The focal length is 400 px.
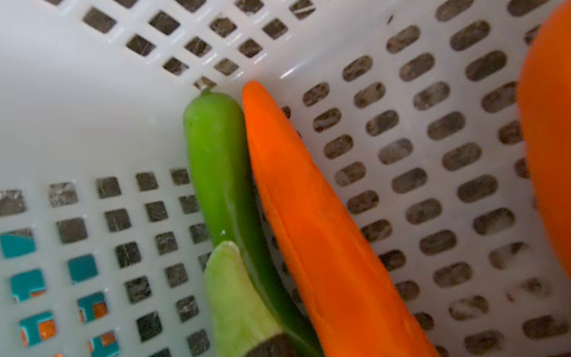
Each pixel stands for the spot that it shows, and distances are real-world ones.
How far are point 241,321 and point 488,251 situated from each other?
0.07 meters

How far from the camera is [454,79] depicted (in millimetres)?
118

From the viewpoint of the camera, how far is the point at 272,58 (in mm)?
131

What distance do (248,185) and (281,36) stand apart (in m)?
0.05

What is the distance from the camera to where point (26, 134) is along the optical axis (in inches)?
4.11

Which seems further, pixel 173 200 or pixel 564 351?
pixel 173 200

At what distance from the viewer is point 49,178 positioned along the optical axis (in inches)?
4.24

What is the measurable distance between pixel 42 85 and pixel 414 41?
11.0 cm

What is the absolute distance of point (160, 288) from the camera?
0.12 metres

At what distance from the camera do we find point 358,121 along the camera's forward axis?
0.13m

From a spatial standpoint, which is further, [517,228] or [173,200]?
[173,200]

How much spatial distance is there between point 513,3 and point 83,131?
12.8 cm

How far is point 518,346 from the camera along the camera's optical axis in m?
0.11

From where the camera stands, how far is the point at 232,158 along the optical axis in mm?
129

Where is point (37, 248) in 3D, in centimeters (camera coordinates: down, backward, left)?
(1.7, -10.0, 6.6)

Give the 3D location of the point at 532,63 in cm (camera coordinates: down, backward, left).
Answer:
(-1.9, -7.1, -4.2)

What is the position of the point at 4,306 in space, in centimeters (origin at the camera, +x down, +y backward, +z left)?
(2.9, -9.1, 6.8)

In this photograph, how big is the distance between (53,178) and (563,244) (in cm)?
12.2

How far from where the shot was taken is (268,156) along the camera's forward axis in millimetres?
120

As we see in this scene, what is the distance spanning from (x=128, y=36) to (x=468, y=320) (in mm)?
124
